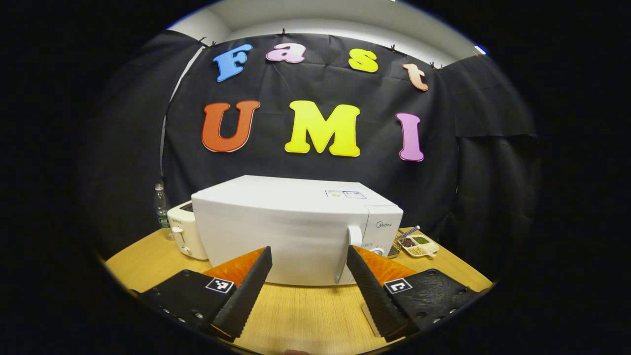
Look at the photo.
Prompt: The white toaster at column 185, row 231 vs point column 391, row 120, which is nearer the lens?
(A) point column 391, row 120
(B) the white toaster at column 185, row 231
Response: B

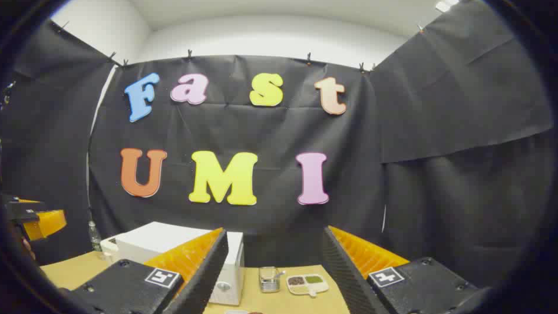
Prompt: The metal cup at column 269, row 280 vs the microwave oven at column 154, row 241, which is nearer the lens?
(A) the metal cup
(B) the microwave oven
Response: B

